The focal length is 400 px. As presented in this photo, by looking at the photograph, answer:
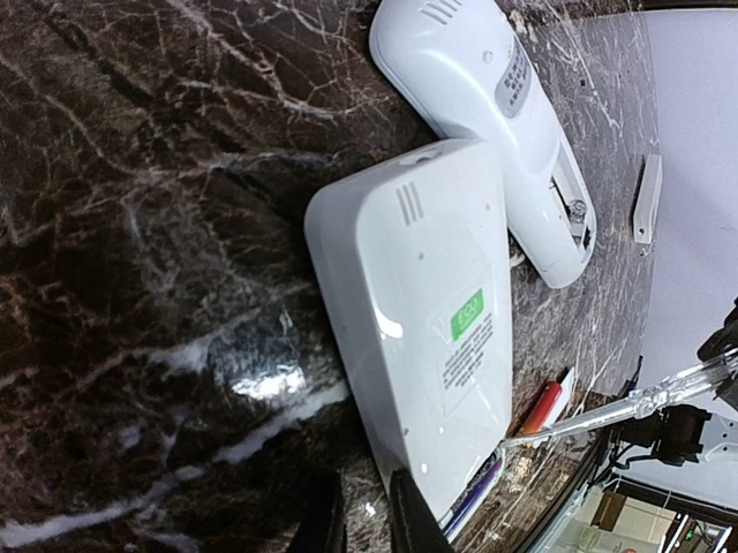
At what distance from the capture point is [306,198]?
79 mm

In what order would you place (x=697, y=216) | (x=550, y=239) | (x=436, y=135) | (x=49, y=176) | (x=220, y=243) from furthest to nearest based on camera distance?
(x=697, y=216)
(x=550, y=239)
(x=436, y=135)
(x=220, y=243)
(x=49, y=176)

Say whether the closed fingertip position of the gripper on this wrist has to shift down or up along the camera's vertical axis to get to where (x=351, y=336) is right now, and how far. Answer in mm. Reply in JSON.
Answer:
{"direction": "up", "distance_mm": 42}

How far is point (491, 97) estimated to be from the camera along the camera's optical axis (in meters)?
0.09

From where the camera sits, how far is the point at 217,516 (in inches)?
2.91

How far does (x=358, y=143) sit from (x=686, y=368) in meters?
0.82

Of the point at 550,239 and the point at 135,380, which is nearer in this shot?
the point at 135,380

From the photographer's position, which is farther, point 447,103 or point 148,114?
point 447,103

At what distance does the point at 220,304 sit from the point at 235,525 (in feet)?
0.18

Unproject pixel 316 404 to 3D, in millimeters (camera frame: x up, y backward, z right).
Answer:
(-30, -89, -10)

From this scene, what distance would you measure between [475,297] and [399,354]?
0.03 m

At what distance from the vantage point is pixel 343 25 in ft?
0.26

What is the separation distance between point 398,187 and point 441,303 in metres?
0.03

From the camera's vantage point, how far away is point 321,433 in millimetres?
92

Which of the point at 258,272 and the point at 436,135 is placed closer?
the point at 258,272

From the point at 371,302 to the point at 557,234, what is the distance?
94 millimetres

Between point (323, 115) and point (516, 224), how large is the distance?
0.251 ft

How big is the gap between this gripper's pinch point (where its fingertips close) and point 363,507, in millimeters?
20

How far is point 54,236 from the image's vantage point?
0.05 metres

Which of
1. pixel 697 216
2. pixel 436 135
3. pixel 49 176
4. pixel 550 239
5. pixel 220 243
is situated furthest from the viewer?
pixel 697 216

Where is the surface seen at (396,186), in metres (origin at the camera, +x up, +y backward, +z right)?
(0.016, -0.069, 0.007)

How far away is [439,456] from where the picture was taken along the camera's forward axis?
0.10 metres

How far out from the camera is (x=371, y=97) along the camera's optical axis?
87mm

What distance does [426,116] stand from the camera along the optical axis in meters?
0.10

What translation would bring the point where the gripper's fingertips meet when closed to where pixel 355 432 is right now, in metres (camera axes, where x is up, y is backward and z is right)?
(0.013, -0.007, -0.003)

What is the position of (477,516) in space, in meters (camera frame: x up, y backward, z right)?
(-0.123, -0.173, 0.061)

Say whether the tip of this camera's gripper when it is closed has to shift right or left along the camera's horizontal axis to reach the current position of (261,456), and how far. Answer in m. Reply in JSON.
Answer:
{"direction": "left", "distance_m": 0.024}
